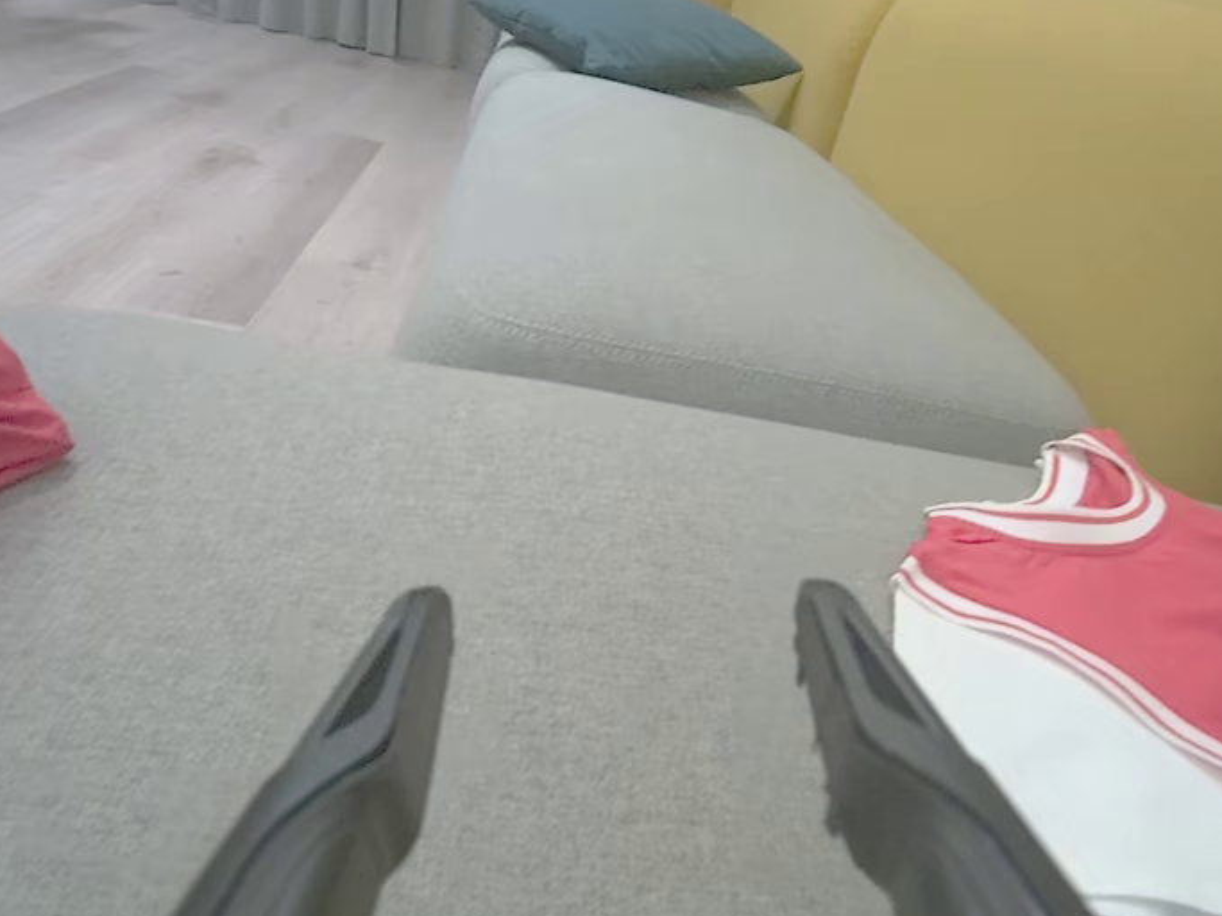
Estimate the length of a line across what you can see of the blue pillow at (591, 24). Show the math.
Physical size ~ 64.3 cm
Edges: (472, 1), (799, 66)
Size in the image = sqrt((799 - 472)**2 + (66 - 1)**2) = 333 px
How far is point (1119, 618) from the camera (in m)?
0.337
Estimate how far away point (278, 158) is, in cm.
188.0
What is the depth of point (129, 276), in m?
1.271
